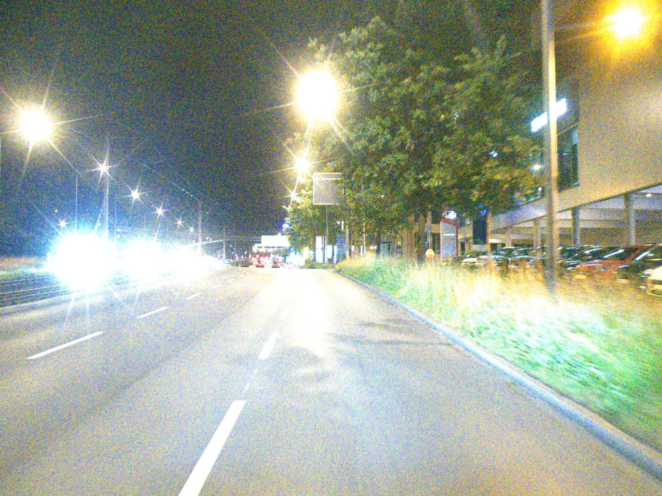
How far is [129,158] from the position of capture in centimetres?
3654

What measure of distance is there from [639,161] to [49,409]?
27.3 meters

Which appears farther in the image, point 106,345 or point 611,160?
point 611,160

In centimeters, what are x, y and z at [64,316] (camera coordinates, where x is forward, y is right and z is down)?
(1526, -584, 143)

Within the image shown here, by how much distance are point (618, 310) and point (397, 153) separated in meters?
14.4

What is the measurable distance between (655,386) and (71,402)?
564 centimetres

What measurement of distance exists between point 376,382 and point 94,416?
3.22m

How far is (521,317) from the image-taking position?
10726 mm

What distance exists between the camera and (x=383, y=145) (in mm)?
26425

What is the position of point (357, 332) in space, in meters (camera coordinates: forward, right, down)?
(13.22, 0.51, 1.53)

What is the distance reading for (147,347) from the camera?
35.5 feet

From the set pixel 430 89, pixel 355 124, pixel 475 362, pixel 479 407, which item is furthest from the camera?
pixel 355 124

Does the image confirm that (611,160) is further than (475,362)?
Yes

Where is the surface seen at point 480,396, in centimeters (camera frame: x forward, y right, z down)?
(740, 160, 152)

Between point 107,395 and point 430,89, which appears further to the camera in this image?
point 430,89

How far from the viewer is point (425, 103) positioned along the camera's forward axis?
73.3ft

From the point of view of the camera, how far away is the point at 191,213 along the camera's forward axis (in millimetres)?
78985

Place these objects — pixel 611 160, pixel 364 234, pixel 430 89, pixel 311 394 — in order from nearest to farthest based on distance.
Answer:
pixel 311 394, pixel 430 89, pixel 611 160, pixel 364 234

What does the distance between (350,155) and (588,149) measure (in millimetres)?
14155

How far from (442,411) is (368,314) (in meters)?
10.5

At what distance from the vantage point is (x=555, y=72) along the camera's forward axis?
12016 mm

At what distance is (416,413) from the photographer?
6596 mm

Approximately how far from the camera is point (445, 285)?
59.7 ft
